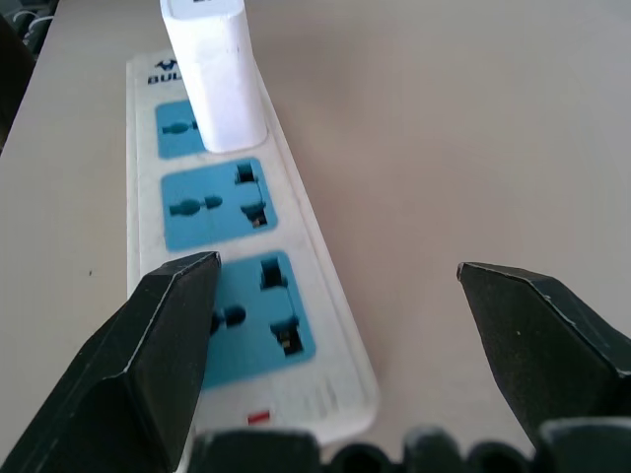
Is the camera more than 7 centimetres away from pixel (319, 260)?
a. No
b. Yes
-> b.
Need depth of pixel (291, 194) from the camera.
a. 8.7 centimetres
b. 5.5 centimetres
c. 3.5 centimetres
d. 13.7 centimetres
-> d.
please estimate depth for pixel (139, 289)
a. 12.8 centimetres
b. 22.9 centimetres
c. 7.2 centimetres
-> c.
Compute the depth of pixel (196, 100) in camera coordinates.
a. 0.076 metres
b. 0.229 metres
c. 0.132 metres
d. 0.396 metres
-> c.
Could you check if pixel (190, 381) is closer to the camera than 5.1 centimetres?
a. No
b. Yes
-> a.
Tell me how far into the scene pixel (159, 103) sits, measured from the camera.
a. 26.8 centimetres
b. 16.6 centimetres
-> b.
